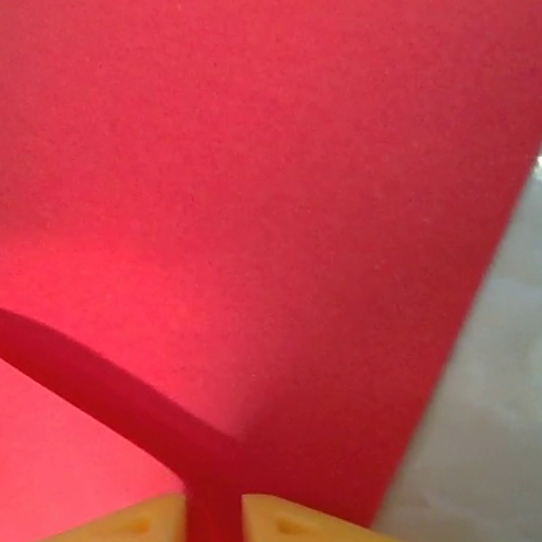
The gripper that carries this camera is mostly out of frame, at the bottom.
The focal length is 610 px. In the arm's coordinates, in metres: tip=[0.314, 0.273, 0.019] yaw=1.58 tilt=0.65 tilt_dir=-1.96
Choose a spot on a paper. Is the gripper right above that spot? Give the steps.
Paper: at (257, 151)
Spot straight below the gripper: (238, 505)
Error right in the picture ≈ 0.005 m
Error up in the picture ≈ 0.056 m
Picture right, in the arm's axes = (cos(yaw), sin(yaw)) = (cos(1.58), sin(1.58)) = (-0.009, 1.000)
Picture up, in the arm's axes = (-sin(yaw), cos(yaw)) = (-1.000, -0.009)
Move = error right * picture right + error up * picture up = 0.005 * (-0.009, 1.000) + 0.056 * (-1.000, -0.009) = (-0.056, 0.004) m
New position = tip + move = (0.314, 0.273) + (-0.056, 0.004) = (0.258, 0.277) m
Length of the move = sqrt((-0.056)^2 + 0.004^2) = 0.056 m
Lined up (within 0.02 m)? 0.056 >= 0.02, so no
